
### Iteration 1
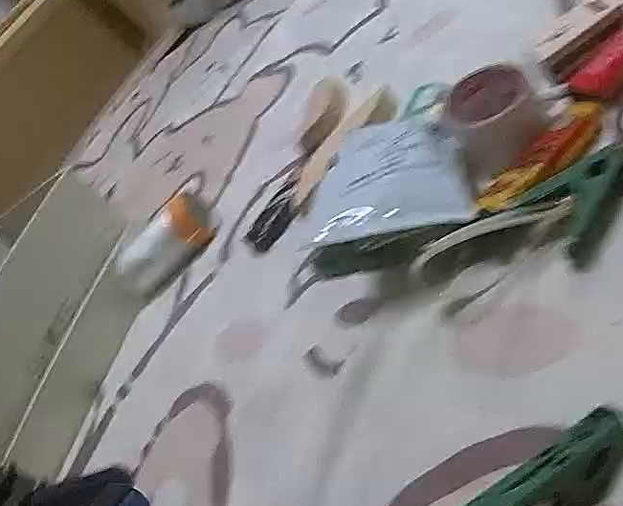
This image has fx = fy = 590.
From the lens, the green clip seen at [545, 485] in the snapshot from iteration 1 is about 127 mm away.

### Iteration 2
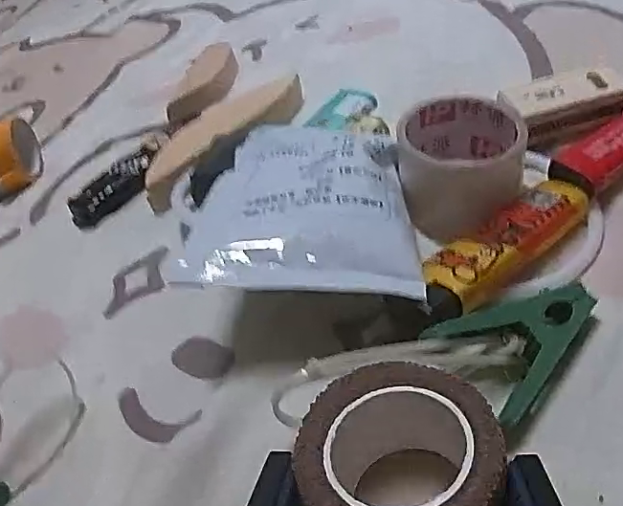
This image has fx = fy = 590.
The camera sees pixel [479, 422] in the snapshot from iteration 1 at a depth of 171 mm.
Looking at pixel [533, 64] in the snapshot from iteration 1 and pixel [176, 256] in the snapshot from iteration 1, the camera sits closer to pixel [533, 64] in the snapshot from iteration 1.
